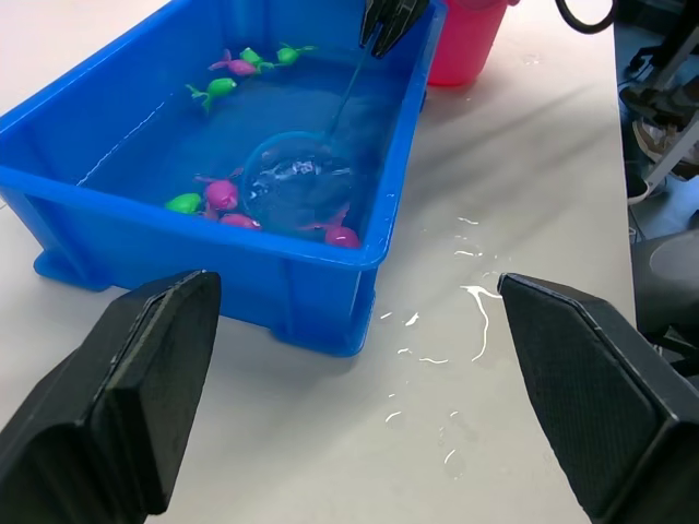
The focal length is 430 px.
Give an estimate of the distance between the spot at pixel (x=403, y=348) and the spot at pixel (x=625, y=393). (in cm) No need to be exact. Best guess: 17 centimeters.
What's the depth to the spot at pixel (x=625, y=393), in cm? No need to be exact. It's 6 centimeters away.
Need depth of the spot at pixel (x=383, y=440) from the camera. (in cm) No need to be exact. I'd estimate 20 centimeters.
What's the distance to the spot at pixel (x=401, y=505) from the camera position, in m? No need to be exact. I'd say 0.18 meters.
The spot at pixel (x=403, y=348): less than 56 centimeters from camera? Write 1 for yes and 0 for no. 1
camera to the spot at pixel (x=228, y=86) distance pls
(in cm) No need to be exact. Estimated at 33 centimeters.
